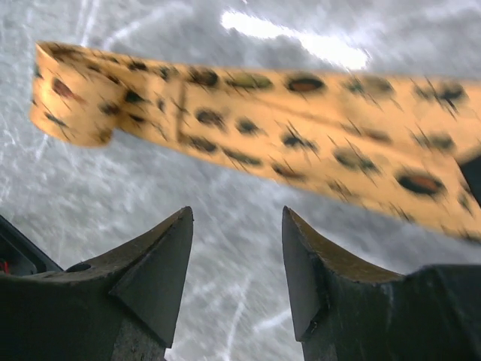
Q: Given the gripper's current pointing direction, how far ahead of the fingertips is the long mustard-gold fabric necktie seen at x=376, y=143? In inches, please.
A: 1.4 inches.
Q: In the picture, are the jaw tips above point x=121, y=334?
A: Yes.
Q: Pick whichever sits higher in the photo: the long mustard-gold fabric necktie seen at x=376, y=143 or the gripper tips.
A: The long mustard-gold fabric necktie seen at x=376, y=143.
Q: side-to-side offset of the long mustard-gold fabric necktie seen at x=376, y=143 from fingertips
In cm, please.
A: Right 7.6 centimetres.
